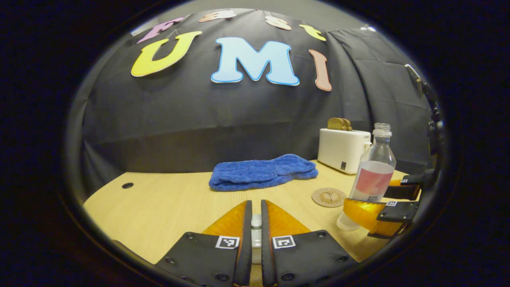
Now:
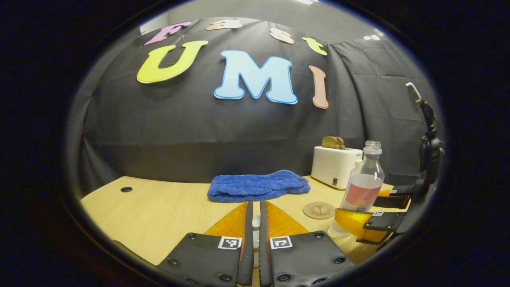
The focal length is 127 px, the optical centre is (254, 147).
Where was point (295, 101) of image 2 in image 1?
[296, 83]
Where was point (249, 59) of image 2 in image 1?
[245, 44]
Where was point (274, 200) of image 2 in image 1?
[280, 188]
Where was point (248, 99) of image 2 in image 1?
[248, 81]
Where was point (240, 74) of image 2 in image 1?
[237, 58]
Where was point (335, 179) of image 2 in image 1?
[344, 163]
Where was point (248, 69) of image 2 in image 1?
[245, 53]
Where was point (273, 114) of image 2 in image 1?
[275, 96]
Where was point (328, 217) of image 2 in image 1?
[339, 205]
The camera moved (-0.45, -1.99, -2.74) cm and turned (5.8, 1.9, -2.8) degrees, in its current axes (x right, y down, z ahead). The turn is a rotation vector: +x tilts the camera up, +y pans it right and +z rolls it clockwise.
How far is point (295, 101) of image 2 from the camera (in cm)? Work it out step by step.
Same point in image 1: (296, 83)
Lens distortion: too large to triangulate
Depth by eye ≈ 56.0 cm
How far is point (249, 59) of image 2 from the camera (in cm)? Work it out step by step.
Same point in image 1: (245, 44)
Lens distortion: too large to triangulate
Depth by eye ≈ 48.5 cm
